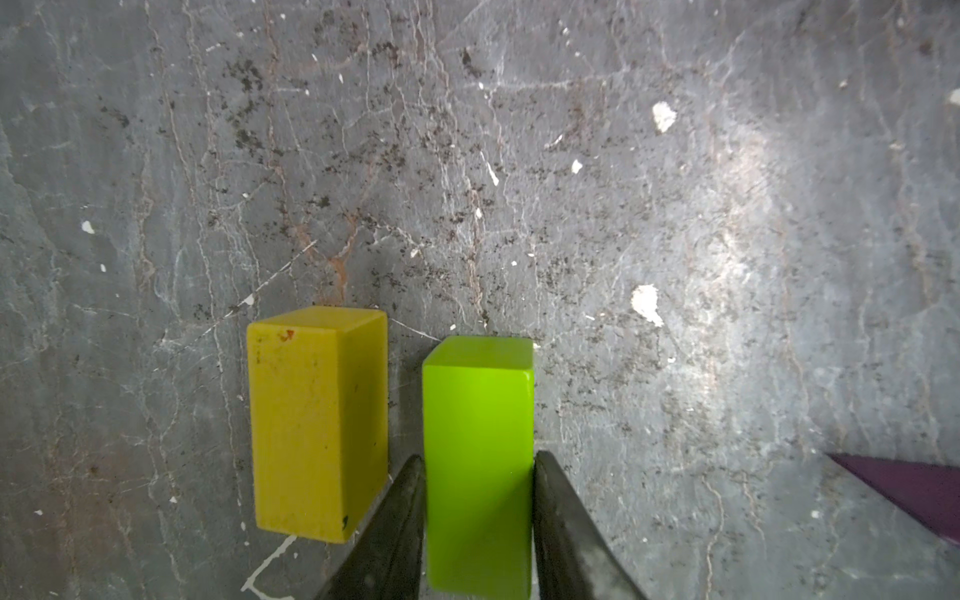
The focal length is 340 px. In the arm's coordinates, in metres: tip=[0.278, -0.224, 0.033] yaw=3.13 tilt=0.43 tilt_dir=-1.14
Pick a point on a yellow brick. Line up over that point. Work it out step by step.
Yellow brick: at (317, 421)
Where the gripper would land: (478, 476)
Gap right in the picture ~ -0.043 m
Gap up in the picture ~ 0.017 m
Picture right, in the arm's axes = (cos(yaw), sin(yaw)) = (cos(3.13), sin(3.13)) = (-1.000, 0.012)
Picture up, in the arm's axes = (-sin(yaw), cos(yaw)) = (-0.012, -1.000)
Move = gap right * picture right + gap up * picture up = -0.043 * (-1.000, 0.012) + 0.017 * (-0.012, -1.000) = (0.043, -0.018) m
Goal = tip + move = (0.278, -0.224) + (0.043, -0.018) = (0.321, -0.242) m
Length of the move = sqrt(0.043**2 + (-0.018)**2) = 0.047 m
Lined up before the move (within 0.02 m)? 0.047 >= 0.02, so no
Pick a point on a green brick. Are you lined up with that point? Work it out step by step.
Green brick: at (477, 405)
Where the gripper would land: (478, 476)
Gap right in the picture ~ 0.002 m
Gap up in the picture ~ 0.024 m
Picture right, in the arm's axes = (cos(yaw), sin(yaw)) = (cos(3.13), sin(3.13)) = (-1.000, 0.012)
Picture up, in the arm's axes = (-sin(yaw), cos(yaw)) = (-0.012, -1.000)
Move = gap right * picture right + gap up * picture up = 0.002 * (-1.000, 0.012) + 0.024 * (-0.012, -1.000) = (-0.002, -0.024) m
Goal = tip + move = (0.278, -0.224) + (-0.002, -0.024) = (0.276, -0.248) m
Length of the move = sqrt((-0.002)**2 + (-0.024)**2) = 0.024 m
Lined up (within 0.02 m)? 0.024 >= 0.02, so no
